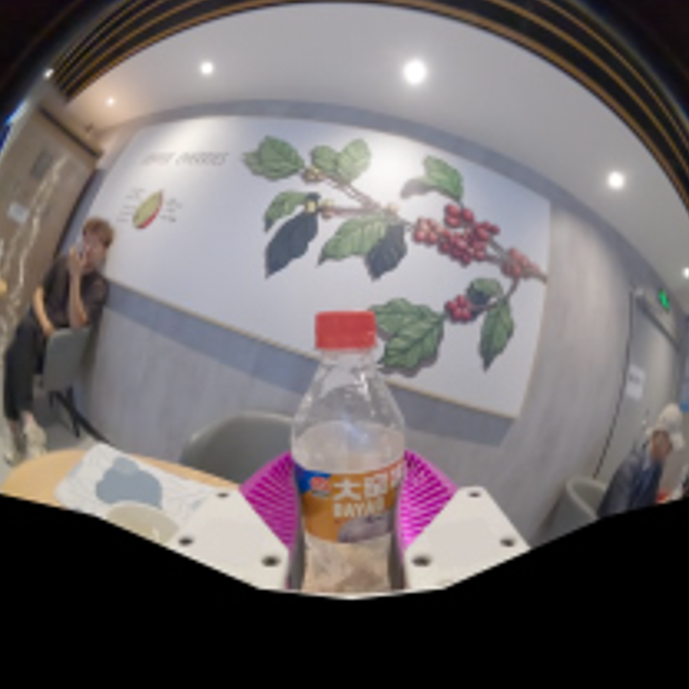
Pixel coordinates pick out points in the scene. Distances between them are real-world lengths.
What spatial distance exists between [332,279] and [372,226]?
0.981 feet

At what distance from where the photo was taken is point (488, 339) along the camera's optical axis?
116.3cm

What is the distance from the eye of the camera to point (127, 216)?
1.28m

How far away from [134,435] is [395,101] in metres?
2.34

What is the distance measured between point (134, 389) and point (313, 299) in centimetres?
109.1

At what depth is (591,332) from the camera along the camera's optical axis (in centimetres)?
118.8

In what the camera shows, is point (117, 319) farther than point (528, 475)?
Yes

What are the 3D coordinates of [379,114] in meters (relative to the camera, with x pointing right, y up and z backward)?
(0.189, 1.306, -1.249)

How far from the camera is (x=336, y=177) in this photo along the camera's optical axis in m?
1.21

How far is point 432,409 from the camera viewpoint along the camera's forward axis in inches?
46.62

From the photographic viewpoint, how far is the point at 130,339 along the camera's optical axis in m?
1.25

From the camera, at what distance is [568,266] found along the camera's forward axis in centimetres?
120.0

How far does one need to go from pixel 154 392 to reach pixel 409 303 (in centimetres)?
131.1

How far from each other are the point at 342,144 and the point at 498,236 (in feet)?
2.99

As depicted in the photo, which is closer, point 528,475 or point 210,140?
point 528,475

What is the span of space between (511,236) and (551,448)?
1.13 metres

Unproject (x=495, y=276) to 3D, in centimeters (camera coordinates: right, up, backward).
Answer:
(68.7, 30.7, -117.3)

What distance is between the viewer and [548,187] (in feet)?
4.00

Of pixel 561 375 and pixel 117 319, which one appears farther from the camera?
pixel 117 319

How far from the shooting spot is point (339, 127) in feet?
4.07

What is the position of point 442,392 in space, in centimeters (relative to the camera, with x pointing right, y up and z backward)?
(40.8, -20.3, -115.9)
